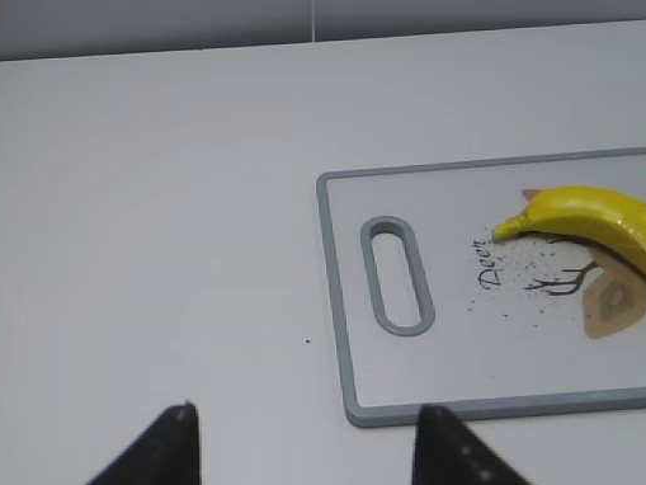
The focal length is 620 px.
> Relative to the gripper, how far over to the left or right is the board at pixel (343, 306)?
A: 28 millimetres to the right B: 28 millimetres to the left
A
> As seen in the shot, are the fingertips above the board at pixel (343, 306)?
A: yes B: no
B
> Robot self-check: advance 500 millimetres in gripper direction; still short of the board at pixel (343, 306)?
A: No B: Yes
A
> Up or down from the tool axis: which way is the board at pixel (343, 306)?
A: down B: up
A
